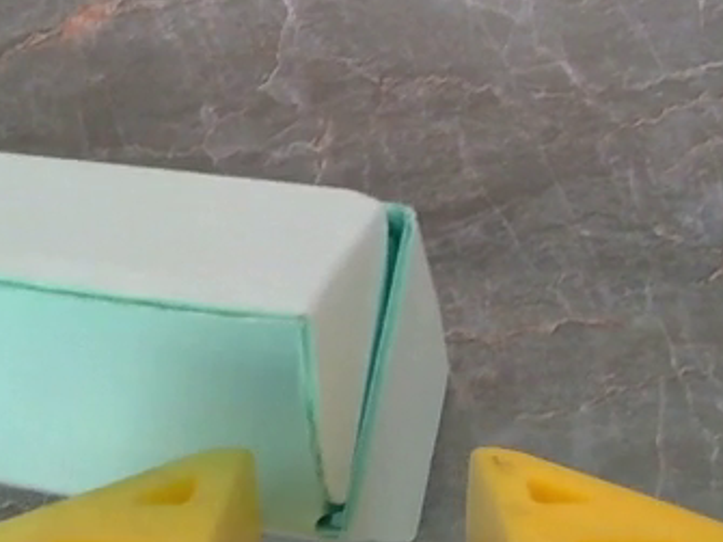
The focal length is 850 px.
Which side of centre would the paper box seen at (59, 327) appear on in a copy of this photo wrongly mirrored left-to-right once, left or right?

right

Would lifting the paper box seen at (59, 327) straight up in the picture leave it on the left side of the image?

yes

